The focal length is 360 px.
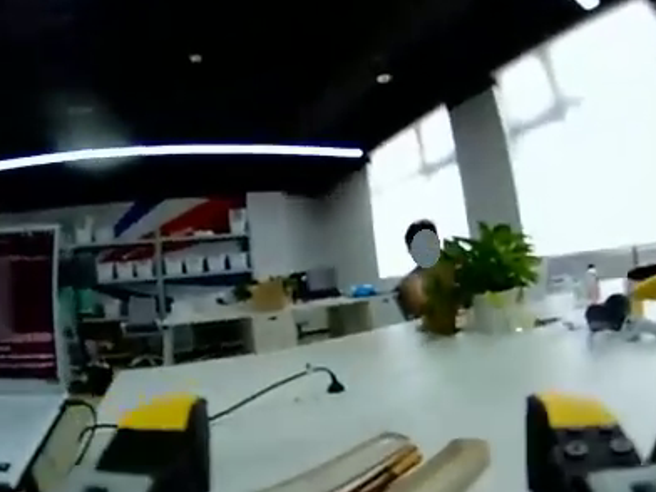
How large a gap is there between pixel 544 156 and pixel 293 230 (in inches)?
157.03

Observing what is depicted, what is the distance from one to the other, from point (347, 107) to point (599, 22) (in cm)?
258.6

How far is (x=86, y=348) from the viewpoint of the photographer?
12.059ft

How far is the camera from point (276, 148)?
395.4 cm

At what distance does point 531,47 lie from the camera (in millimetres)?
2174

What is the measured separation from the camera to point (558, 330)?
844mm

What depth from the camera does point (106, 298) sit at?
4205 millimetres

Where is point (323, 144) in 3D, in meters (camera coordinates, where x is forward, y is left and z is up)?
(4.173, 0.067, 1.235)

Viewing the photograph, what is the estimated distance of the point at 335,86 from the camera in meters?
3.026

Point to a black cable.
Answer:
(263,394)

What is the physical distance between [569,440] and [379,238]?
4521 mm

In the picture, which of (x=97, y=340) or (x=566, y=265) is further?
(x=97, y=340)

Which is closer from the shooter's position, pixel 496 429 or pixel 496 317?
pixel 496 429

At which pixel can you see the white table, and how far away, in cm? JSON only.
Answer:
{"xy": [494, 402], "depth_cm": 49.5}

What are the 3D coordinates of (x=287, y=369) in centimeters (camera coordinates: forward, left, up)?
(95.1, 12.2, -34.7)

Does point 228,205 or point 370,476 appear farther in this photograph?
point 228,205

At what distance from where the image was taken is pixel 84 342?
12.135 ft

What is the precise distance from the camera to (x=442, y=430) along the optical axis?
0.440 meters

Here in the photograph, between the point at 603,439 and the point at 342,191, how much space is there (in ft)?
17.537
